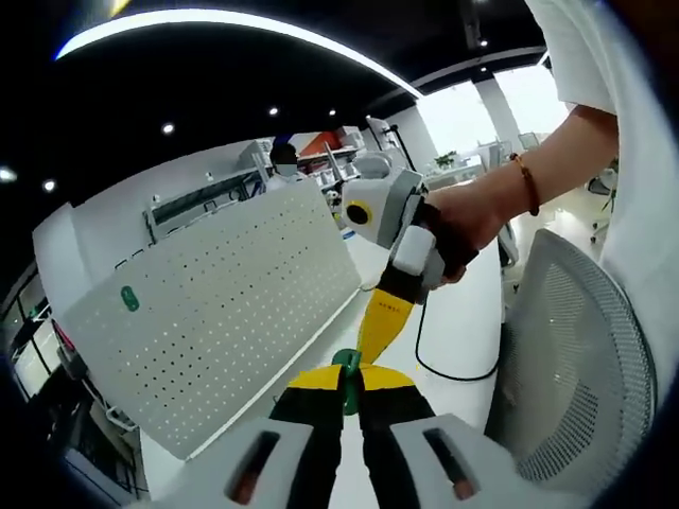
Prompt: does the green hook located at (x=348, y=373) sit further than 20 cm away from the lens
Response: No

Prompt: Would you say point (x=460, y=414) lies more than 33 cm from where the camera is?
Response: No

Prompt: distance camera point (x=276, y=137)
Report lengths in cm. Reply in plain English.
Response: The distance between the lens and point (x=276, y=137) is 349.6 cm.

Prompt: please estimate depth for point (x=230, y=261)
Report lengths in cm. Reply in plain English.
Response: Point (x=230, y=261) sits 41.0 cm from the camera.

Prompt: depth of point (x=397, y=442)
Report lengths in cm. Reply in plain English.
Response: The distance from the camera to point (x=397, y=442) is 4.4 cm.

